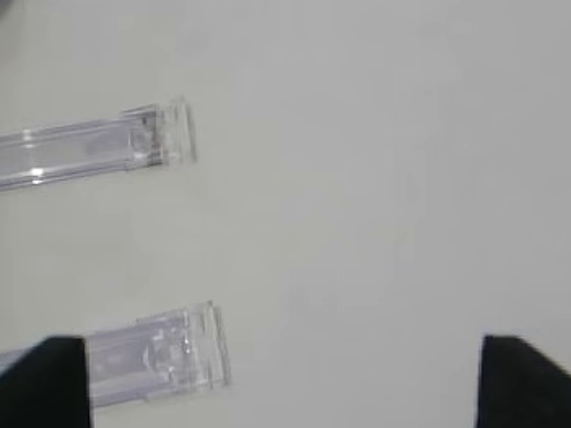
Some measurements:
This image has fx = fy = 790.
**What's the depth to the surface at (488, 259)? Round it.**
The surface at (488, 259) sits about 37 cm away.

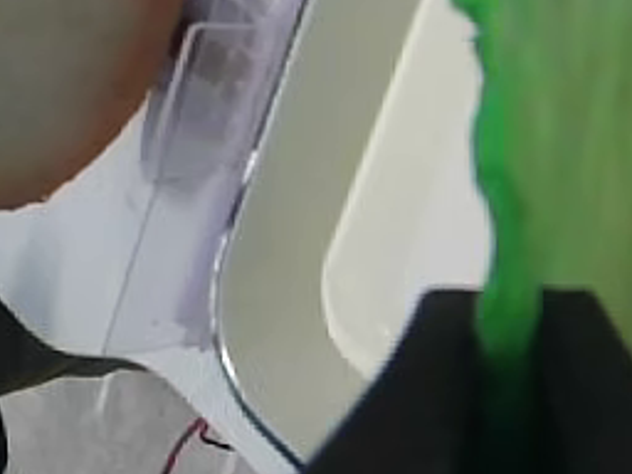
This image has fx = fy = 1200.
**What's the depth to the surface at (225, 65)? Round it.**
The surface at (225, 65) sits about 30 cm away.

